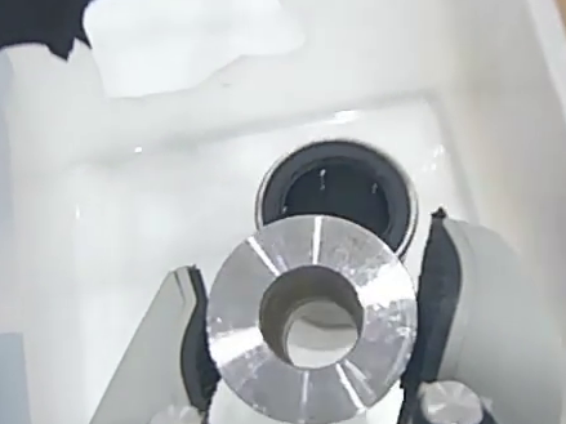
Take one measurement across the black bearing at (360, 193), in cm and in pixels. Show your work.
Actual size ≈ 4.8 cm
Edges: (270, 173), (414, 206)
Size in pixels = √((414 − 270)² + (206 − 173)²) = 148 px
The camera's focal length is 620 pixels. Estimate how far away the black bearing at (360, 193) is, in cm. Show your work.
Depth = focal length × actual size / size in pixels = 620 × 4.8 / 148 = 20.1 cm
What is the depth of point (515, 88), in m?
0.208
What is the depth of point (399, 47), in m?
0.251
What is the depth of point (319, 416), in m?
0.104
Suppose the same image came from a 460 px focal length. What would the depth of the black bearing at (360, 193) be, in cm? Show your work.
Depth = focal length × actual size / size in pixels = 460 × 4.8 / 148 = 14.9 cm
